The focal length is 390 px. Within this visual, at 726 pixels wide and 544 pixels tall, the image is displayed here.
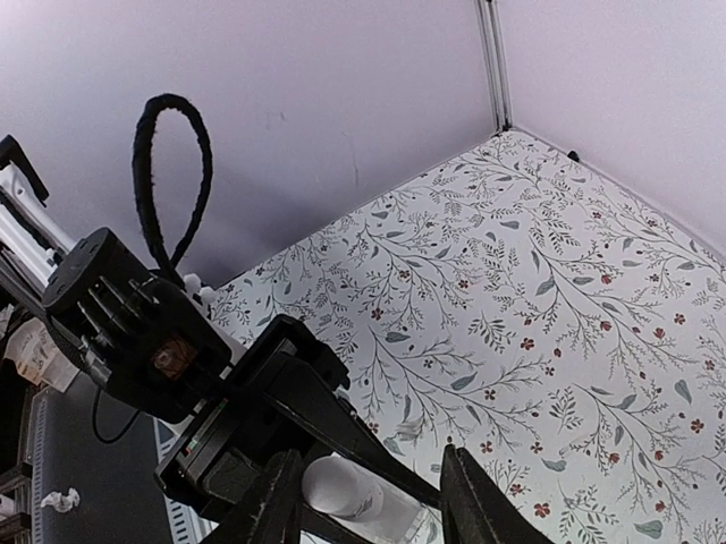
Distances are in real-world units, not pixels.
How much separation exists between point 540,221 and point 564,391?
0.278 m

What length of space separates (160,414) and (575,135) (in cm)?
74.9

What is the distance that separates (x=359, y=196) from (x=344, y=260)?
19.4 cm

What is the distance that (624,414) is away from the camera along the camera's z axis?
1.105ft

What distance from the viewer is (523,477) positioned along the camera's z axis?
0.335m

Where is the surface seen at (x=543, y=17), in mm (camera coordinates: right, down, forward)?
(306, -431, 514)

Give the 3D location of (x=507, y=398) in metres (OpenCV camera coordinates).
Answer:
(0.161, 0.145, 0.400)

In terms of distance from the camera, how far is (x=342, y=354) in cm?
50.9

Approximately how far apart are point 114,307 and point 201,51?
1.823 feet

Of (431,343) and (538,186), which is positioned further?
(538,186)

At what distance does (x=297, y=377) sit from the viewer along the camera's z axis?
147mm

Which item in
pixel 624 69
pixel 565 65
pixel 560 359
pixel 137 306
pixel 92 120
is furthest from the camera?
pixel 565 65

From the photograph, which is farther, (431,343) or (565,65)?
(565,65)

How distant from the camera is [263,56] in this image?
21.01 inches

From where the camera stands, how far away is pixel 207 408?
0.149 metres

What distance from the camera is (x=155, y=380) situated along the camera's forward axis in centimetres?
9.7

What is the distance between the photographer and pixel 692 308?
37.5 centimetres
